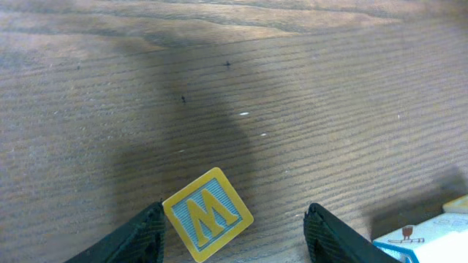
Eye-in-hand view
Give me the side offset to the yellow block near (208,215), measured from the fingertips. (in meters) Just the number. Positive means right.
-0.011
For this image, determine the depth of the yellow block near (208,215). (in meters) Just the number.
0.100
